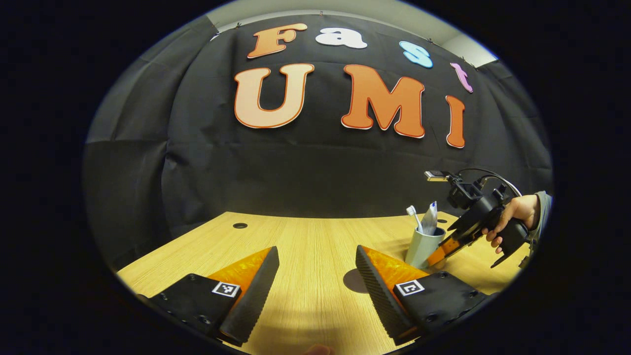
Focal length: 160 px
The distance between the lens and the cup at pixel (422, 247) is 10.4 inches.
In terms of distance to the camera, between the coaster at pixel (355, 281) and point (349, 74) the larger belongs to point (349, 74).
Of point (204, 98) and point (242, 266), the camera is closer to point (242, 266).
